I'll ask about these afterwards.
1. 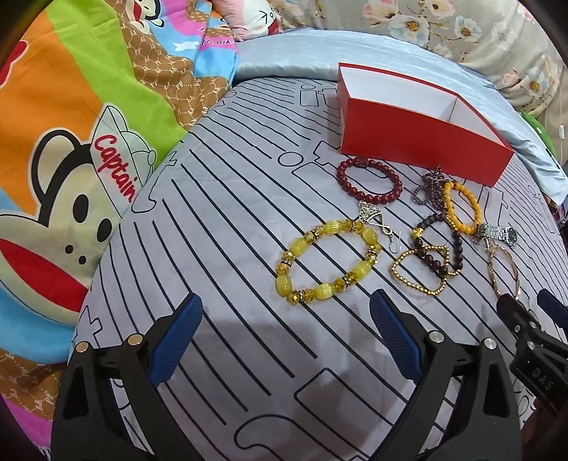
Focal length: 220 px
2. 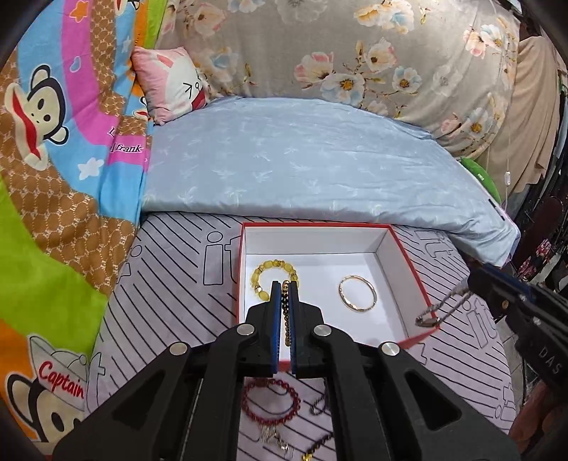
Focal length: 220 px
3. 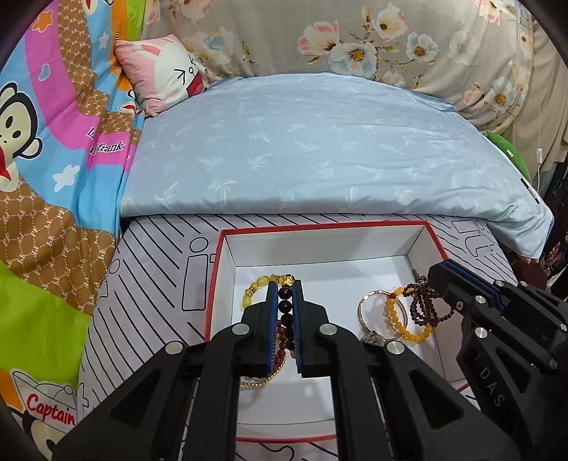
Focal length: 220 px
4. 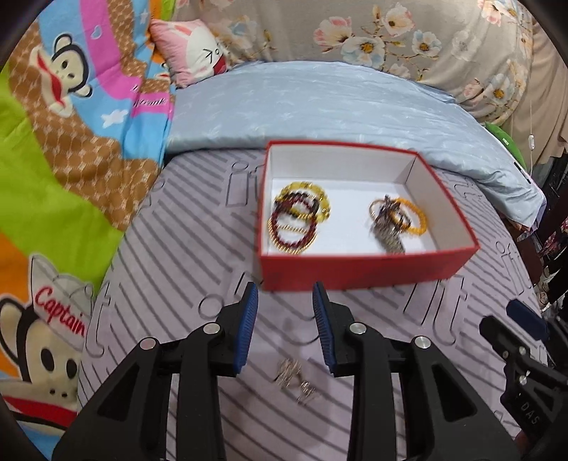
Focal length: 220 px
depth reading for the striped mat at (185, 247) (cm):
23.9
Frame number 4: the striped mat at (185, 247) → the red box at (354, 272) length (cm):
18.8
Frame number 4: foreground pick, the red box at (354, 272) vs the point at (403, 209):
red box at (354, 272)
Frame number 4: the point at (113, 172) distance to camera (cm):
29.4
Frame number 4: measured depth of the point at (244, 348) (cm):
7.8
